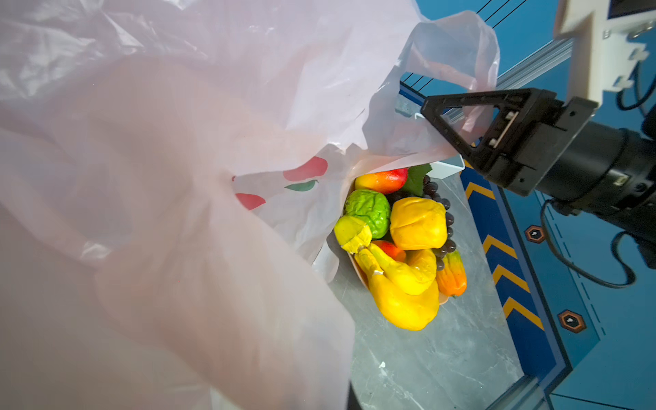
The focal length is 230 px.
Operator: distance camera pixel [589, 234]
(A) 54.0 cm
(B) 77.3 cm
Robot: (A) 54.0 cm
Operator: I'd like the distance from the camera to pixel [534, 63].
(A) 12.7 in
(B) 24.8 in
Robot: (B) 24.8 in
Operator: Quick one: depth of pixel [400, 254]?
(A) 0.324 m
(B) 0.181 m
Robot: (A) 0.324 m
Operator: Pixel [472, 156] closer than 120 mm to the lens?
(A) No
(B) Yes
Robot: (A) No
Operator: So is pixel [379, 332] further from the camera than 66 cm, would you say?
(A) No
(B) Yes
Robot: (A) No
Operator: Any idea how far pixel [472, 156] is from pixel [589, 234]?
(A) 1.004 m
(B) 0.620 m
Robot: (B) 0.620 m
